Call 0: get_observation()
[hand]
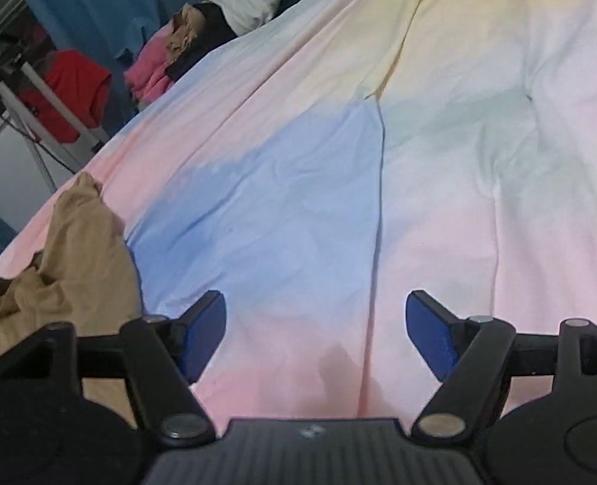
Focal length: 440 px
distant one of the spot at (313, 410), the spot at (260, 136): the spot at (260, 136)
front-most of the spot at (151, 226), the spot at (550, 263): the spot at (550, 263)
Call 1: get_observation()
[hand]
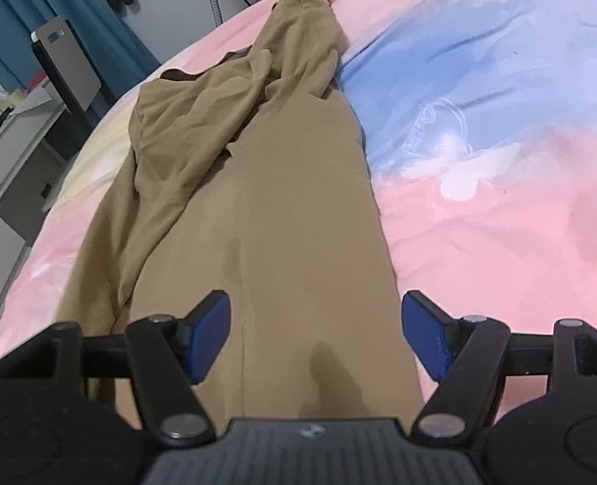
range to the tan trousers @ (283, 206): 12 inches
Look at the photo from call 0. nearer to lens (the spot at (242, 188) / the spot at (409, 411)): the spot at (409, 411)
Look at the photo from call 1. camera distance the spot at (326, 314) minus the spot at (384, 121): -4 inches
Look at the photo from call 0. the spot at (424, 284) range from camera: 9 inches
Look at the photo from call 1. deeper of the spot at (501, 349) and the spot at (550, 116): the spot at (550, 116)
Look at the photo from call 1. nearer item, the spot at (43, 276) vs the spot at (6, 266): the spot at (43, 276)
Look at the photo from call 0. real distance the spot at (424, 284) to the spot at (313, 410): 3 inches
